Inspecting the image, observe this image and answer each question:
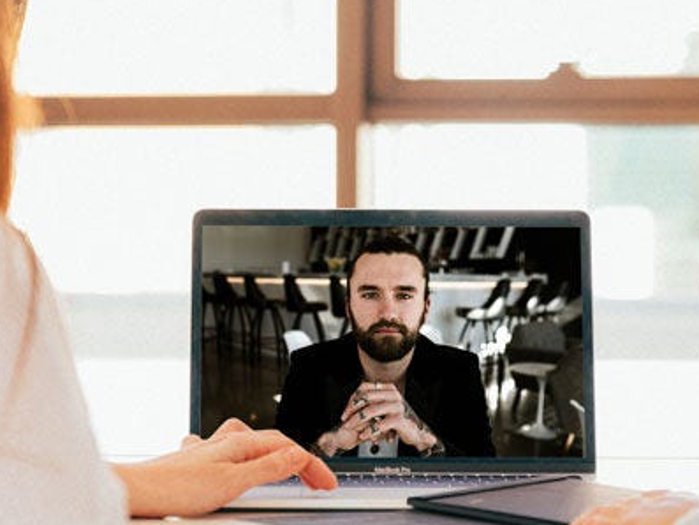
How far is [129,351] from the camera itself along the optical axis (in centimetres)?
290

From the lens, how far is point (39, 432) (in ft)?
2.20

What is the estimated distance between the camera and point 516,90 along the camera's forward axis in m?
2.84

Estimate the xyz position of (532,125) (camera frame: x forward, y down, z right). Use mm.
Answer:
(2847, -274, 368)

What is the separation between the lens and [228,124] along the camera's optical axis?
2.85 meters

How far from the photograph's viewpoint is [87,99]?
9.35ft

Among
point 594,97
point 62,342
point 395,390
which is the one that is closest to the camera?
point 62,342

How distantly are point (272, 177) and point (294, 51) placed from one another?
0.86 ft

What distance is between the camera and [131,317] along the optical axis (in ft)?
9.25

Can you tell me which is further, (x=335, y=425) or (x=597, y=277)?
(x=597, y=277)

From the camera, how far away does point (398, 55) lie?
9.47ft

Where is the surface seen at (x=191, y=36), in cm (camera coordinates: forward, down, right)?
(291, -47, -33)

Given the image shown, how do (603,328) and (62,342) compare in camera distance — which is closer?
(62,342)

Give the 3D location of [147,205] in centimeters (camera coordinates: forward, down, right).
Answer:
(290, -12, -42)

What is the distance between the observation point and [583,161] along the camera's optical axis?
9.45ft

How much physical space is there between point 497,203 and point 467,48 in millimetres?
322

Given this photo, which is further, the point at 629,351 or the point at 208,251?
the point at 629,351

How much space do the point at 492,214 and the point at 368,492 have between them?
353mm

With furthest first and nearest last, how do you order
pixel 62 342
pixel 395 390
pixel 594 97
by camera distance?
pixel 594 97 → pixel 395 390 → pixel 62 342

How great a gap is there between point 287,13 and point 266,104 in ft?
0.69

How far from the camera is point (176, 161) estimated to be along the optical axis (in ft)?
9.47

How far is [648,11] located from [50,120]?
1.24m

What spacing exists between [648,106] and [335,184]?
64 cm
